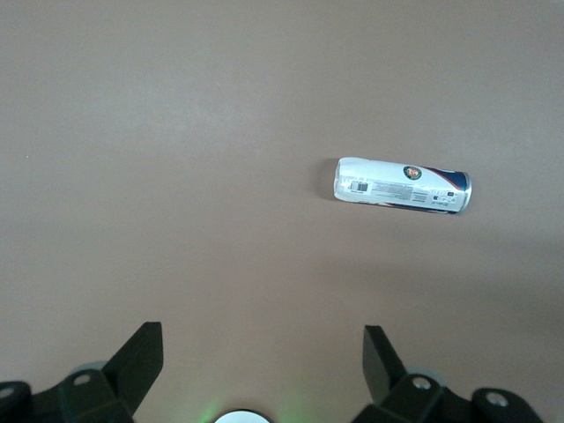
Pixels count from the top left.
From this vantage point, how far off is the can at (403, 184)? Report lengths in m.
Around 0.549 m

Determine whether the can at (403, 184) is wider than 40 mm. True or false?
True

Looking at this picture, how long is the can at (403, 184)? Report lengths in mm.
Around 222 mm

